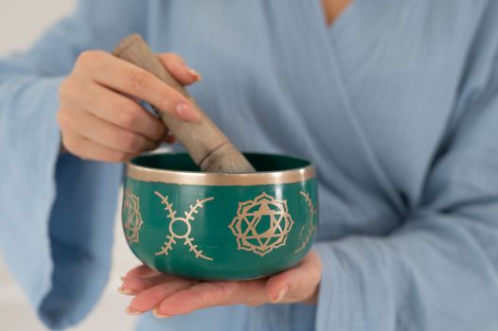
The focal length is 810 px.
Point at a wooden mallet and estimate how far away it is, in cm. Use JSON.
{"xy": [186, 132], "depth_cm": 60.9}
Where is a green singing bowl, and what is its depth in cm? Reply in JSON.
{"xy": [219, 216], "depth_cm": 54.5}
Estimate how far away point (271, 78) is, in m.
0.735
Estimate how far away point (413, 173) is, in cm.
74.7
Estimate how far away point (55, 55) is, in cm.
79.9
